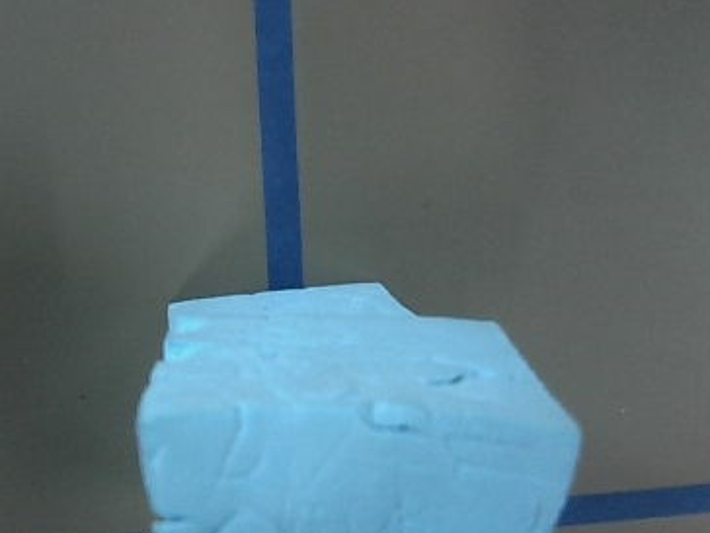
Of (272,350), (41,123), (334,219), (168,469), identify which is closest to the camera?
(168,469)

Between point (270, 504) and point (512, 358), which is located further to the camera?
point (512, 358)

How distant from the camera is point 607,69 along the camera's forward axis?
0.26 m

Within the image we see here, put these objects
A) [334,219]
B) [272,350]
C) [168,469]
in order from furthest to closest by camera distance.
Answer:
[334,219] > [272,350] > [168,469]

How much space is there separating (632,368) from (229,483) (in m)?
0.19

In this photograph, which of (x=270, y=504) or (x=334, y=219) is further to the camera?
(x=334, y=219)

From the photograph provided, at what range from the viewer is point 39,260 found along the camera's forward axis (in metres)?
0.24

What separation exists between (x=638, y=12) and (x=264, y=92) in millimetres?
108

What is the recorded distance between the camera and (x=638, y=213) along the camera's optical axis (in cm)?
27.4

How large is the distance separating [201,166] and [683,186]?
0.14 metres

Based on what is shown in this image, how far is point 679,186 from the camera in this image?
0.28 metres

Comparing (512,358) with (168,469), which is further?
(512,358)

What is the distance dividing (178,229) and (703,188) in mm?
154

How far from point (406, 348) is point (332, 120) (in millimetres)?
113

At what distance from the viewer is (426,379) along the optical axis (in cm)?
13.7

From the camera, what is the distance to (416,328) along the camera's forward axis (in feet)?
0.55

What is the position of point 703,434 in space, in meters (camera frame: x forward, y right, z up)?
(0.292, 0.108, -0.052)

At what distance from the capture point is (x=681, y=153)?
27.3 cm

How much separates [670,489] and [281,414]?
8.29 inches

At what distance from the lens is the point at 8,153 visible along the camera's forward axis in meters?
0.24

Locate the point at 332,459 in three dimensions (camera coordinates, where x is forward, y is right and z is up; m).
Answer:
(0.122, -0.003, -0.026)

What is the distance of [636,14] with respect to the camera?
26.2 centimetres

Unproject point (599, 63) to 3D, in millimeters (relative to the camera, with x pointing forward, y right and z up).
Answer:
(263, 69, 57)
